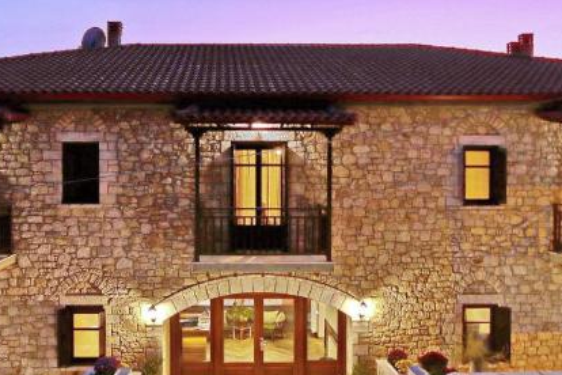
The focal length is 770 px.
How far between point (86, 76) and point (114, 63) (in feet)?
5.32

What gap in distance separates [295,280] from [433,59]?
655cm

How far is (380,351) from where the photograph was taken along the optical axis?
13987mm

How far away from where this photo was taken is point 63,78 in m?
13.9

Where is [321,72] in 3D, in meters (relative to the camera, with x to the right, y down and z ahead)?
(0.77, -2.27, 15.21)

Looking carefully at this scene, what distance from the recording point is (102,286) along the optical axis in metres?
13.6

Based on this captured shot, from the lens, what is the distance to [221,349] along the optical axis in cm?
1473

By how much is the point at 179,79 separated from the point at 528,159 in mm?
6558

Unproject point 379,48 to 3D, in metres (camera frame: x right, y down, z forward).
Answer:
(2.37, -3.40, 18.78)

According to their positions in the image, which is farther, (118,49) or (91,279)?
(118,49)

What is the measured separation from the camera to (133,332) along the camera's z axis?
13.6 metres

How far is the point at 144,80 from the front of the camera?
13.9 meters

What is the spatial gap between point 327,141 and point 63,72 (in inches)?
205

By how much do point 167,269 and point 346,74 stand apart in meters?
5.20

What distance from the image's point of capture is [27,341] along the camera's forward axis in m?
13.4

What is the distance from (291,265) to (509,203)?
4.21 metres

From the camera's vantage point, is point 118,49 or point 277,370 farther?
point 118,49

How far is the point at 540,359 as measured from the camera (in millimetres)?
14309

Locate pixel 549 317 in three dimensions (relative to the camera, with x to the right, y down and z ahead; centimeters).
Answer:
(490, 238, 1436)

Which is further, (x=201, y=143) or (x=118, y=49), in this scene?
(x=118, y=49)

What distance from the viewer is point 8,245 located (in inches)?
525
